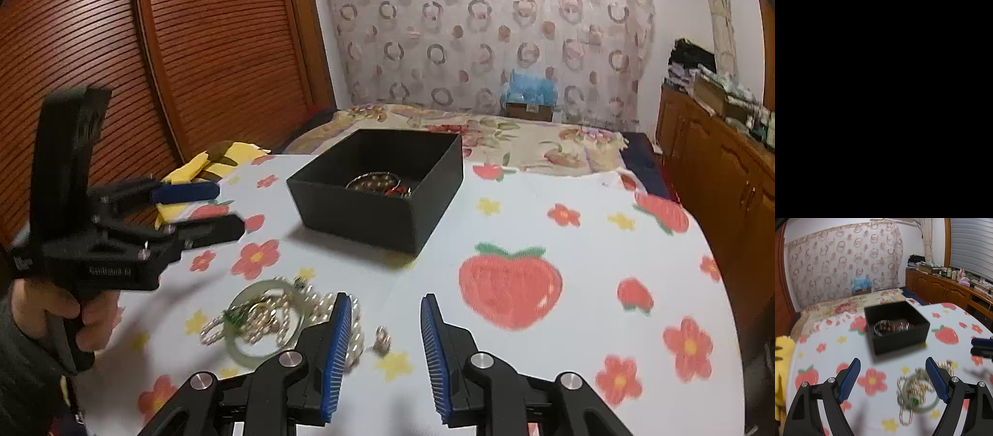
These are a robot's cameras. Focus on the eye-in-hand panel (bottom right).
To pick up the black box seen at (902, 338), how wide is it across, in centimeters? Round it. 15 cm.
